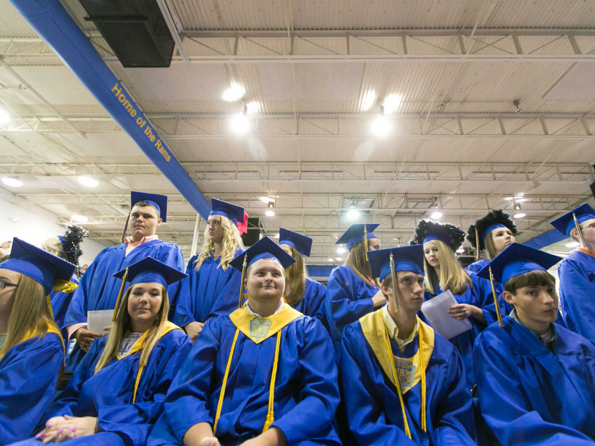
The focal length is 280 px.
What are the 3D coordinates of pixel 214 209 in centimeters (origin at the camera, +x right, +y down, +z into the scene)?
(-85, -14, 293)

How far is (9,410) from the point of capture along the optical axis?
4.73 ft

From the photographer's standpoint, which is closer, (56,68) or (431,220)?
(431,220)

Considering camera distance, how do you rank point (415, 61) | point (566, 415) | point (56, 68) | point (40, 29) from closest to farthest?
1. point (566, 415)
2. point (40, 29)
3. point (415, 61)
4. point (56, 68)

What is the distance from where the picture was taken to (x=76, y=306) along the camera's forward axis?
2.32 metres

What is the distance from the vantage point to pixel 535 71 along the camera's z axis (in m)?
5.75

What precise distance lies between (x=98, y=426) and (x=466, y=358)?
2.28m

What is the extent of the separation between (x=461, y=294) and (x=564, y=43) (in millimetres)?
6304

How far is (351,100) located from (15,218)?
13641 mm

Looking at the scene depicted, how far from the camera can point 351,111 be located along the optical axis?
717 cm

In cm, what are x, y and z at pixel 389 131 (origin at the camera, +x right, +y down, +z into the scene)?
(252, -249, 762)

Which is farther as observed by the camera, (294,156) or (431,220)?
(294,156)

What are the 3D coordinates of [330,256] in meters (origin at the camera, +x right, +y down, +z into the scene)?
(2.04, 2.06, 17.09)

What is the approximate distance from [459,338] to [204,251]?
7.60ft

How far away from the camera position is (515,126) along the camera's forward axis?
7.45 m

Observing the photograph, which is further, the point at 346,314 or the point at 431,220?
the point at 431,220

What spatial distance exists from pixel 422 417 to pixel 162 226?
50.3 feet

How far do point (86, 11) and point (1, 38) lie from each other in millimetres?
3446

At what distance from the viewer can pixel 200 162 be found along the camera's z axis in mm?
9294

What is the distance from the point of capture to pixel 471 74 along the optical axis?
5900mm

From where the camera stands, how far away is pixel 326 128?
304 inches

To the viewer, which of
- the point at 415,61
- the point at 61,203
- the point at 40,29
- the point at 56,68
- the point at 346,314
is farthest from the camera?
the point at 61,203

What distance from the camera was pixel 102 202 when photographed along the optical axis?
39.6 ft
